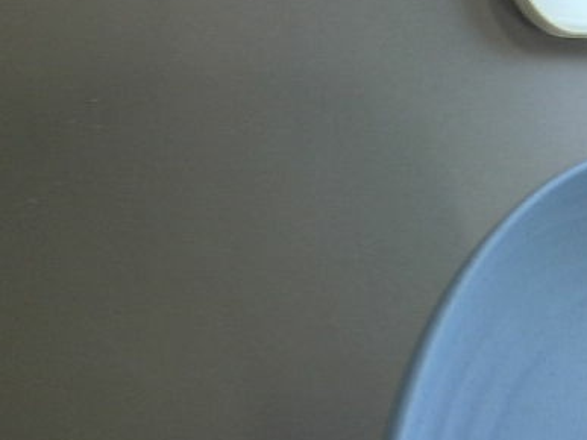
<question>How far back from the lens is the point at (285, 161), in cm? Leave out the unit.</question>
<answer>28.8</answer>
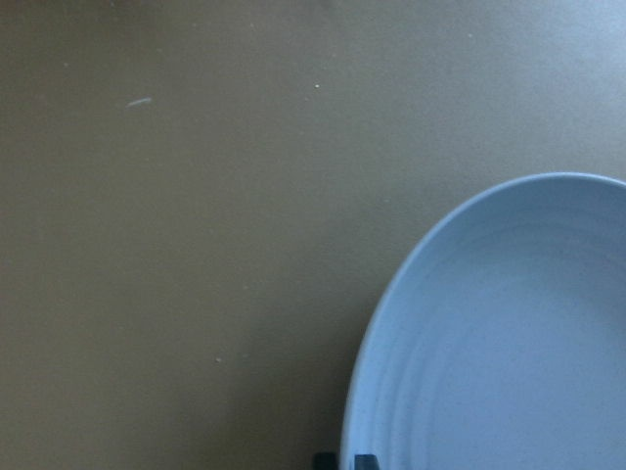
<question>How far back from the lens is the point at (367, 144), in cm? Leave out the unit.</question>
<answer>20.6</answer>
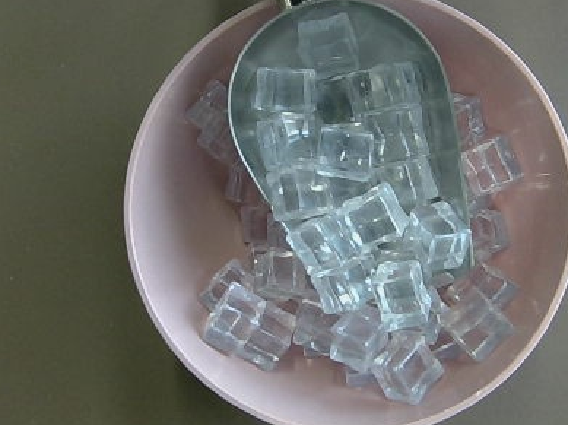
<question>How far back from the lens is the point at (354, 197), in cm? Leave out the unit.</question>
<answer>30.3</answer>
